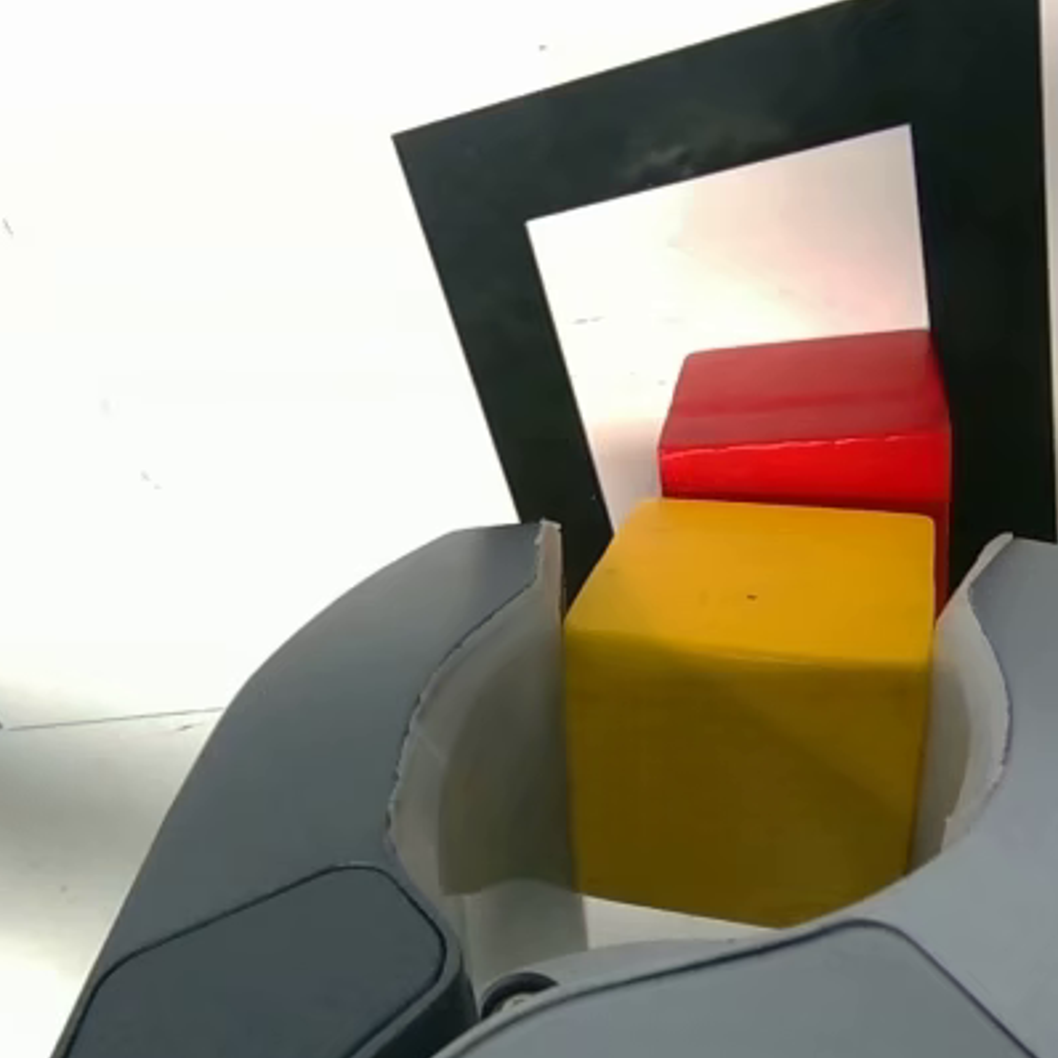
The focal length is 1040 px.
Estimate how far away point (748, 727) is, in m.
0.11
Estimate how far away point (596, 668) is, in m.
0.12
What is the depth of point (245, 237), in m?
0.18
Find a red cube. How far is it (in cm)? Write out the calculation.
Position in the image: (814, 439)
Endpoints: (660, 463), (950, 463)
Span in the image = 950 − 660 = 290 px
Actual span ≈ 3.9 cm
Distance = focal length × actual span ÷ span in the image = 1040 × 3.9 ÷ 290 = 14.0 cm
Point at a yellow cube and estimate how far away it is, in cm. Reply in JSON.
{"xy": [756, 703], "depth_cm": 11.3}
